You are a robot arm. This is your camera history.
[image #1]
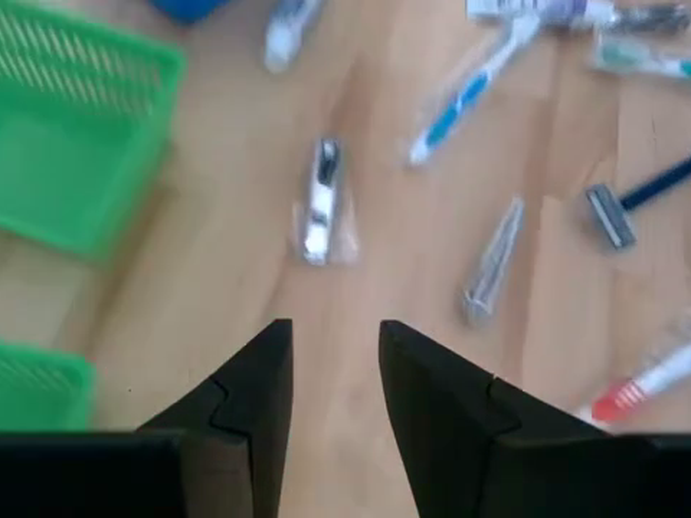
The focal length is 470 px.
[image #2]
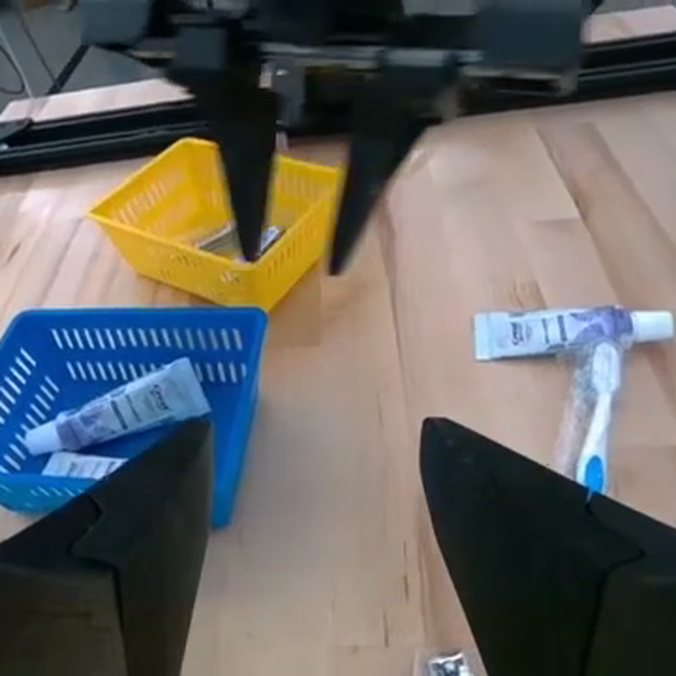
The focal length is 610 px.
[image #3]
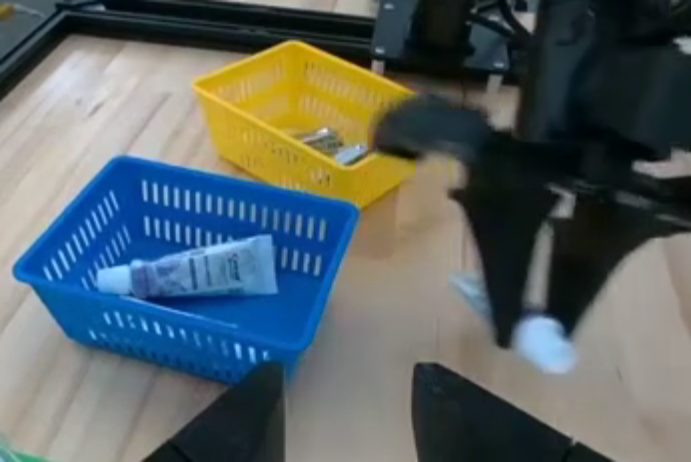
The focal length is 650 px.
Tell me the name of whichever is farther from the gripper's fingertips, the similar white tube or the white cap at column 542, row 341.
similar white tube

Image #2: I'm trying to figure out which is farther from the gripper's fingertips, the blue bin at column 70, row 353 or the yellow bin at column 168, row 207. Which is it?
yellow bin

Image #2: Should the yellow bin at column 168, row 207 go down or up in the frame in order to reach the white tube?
down

